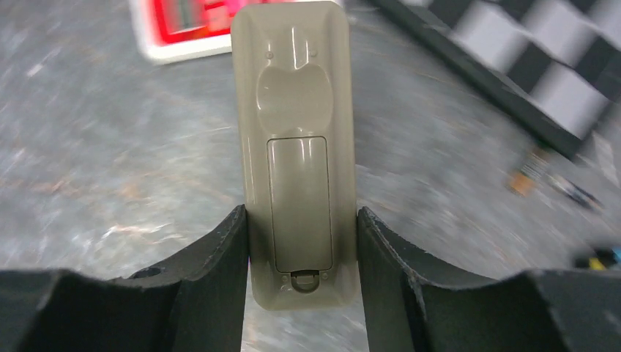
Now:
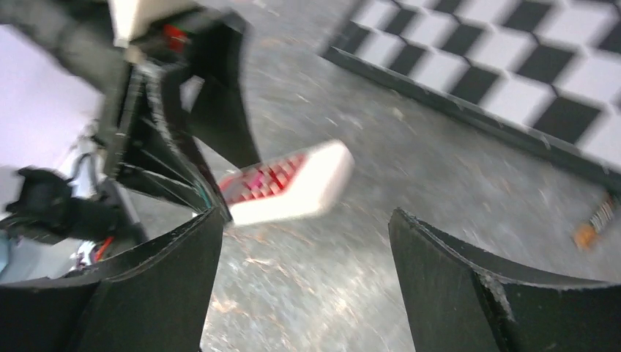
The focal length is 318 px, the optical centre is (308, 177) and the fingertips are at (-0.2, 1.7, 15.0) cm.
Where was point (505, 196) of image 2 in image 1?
[457, 142]
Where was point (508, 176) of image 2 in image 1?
[461, 119]
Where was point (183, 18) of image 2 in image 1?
out of view
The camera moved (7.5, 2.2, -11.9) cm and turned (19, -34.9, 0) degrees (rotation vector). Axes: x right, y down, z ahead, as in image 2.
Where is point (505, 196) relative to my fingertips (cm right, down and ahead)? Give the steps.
Same point in image 1: (457, 142)
Lens distortion: small
Without the rotation = (457, 142) rotated by (-19, 34.9, 0) degrees = (872, 269)
Parallax in x = 872 − 505 = 367 px
Pixels from centre = 872 − 308 = 564 px
Depth = (focal length × move right − pixels from centre × move ahead) / parallax = (318 × 7.5 − 564 × (-11.9)) / 367 = (2385 − (-6711.6)) / 367 = 9096.6 / 367 = 24.8 cm
Right of the camera ≈ 15.5 cm
Down from the camera ≈ 1.6 cm
Offset = (right, down, depth) − fingertips = (15.5, 1.6, 24.8) − (-0.2, 1.7, 15.0) = (15.7, -0.1, 9.8) cm
Between the fingers? no
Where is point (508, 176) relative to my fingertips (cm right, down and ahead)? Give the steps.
Same point in image 1: (461, 119)
Lens distortion: small
Without the rotation = (461, 119) rotated by (-19, 34.9, 0) degrees = (867, 226)
Parallax in x = 867 − 508 = 359 px
Pixels from centre = 867 − 308 = 559 px
Depth = (focal length × move right − pixels from centre × move ahead) / parallax = (318 × 7.5 − 559 × (-11.9)) / 359 = (2385 − (-6652.1)) / 359 = 9037.1 / 359 = 25.2 cm
Right of the camera ≈ 16.0 cm
Down from the camera ≈ -0.1 cm
Offset = (right, down, depth) − fingertips = (16.0, -0.1, 25.2) − (-0.2, 1.7, 15.0) = (16.2, -1.8, 10.2) cm
Between the fingers? no
